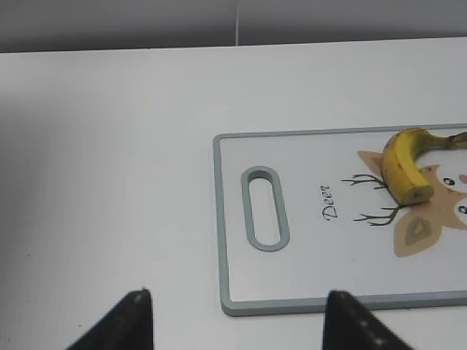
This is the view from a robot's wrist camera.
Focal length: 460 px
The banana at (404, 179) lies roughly 14.4 inches from the fingertips.
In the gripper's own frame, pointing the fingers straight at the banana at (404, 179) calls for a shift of 6.5 inches to the right and 2.4 inches down.
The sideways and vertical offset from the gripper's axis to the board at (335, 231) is 3.8 inches to the right and 4.2 inches down.
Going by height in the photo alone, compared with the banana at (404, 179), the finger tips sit lower.
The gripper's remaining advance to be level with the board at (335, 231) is 11.7 inches.
